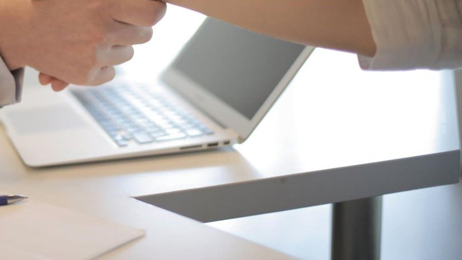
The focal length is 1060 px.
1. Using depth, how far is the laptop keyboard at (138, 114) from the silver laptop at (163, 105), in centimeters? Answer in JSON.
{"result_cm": 3.5}
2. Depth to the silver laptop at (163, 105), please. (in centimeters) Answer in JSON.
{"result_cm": 104.7}
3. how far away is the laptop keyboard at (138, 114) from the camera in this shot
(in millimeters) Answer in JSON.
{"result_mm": 1025}
